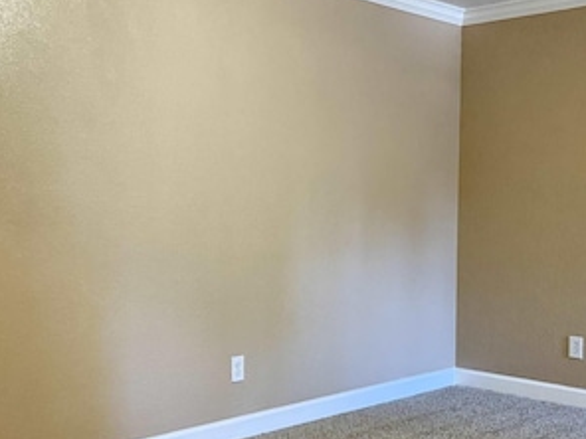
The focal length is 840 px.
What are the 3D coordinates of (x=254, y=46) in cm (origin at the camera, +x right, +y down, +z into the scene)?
(-19, -87, 426)

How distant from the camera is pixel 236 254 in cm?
420

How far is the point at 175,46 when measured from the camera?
3.92 metres

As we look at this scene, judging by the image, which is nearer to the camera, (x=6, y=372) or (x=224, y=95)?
(x=6, y=372)

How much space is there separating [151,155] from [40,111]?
552 millimetres

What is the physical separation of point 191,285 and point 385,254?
1.44 metres

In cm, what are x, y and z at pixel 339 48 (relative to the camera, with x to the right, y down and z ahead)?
(26, -95, 469)

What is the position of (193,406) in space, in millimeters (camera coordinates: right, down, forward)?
(-473, 892, 4047)

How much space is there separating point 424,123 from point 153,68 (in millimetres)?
2021

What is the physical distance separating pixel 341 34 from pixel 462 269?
178 centimetres

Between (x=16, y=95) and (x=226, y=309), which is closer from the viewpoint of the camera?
(x=16, y=95)

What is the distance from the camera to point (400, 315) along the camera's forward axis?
16.8 ft

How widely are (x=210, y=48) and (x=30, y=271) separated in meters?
1.36

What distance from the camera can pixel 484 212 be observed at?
5373mm

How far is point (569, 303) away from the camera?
4952mm

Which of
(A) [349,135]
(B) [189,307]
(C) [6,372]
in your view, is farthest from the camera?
(A) [349,135]

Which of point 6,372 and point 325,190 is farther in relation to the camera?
point 325,190

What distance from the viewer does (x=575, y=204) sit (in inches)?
194

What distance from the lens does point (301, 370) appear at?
4.53 metres

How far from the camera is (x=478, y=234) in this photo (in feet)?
17.7

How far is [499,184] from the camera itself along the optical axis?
17.3 feet

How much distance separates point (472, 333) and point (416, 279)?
1.88 ft

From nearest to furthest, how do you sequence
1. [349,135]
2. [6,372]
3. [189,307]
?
1. [6,372]
2. [189,307]
3. [349,135]
